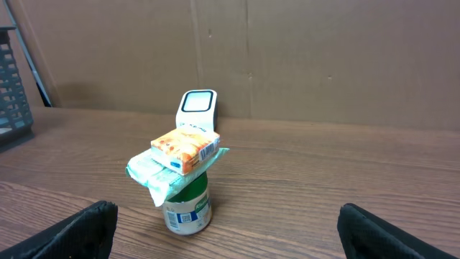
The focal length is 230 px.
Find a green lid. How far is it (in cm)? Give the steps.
Location: (195, 188)
Endpoints: (177, 202), (207, 179)
Size in pixels = √((207 - 177)² + (202 - 179)²) = 38 px
Actual size ≈ 4.7 cm
Depth = focal length · actual size / size in pixels = 230 · 4.7 / 38 = 28.4 cm
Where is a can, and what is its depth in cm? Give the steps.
Location: (187, 212)
Endpoints: (167, 227), (209, 196)
Size in pixels = √((209 - 167)² + (227 - 196)²) = 52 px
Actual size ≈ 6.9 cm
Depth = focal length · actual size / size in pixels = 230 · 6.9 / 52 = 30.5 cm
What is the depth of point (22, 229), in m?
0.34
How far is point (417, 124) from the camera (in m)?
0.52
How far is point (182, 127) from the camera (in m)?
0.31
